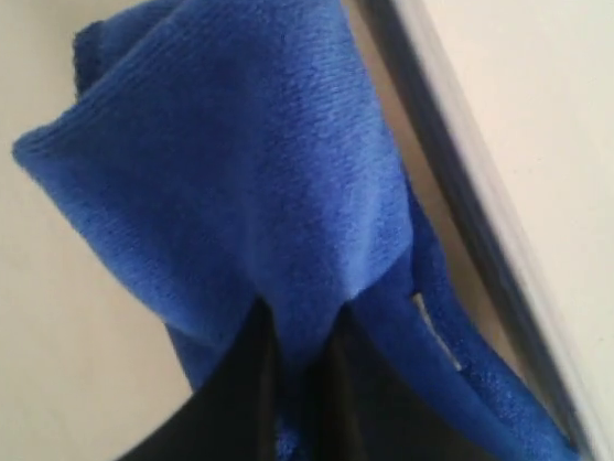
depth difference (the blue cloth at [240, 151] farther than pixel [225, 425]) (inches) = 1.1
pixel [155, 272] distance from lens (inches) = 4.8
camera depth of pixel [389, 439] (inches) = 2.9
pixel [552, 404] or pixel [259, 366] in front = pixel [259, 366]
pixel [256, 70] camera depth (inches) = 3.9
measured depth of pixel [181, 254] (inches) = 4.7
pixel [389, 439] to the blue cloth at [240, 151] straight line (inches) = 2.3
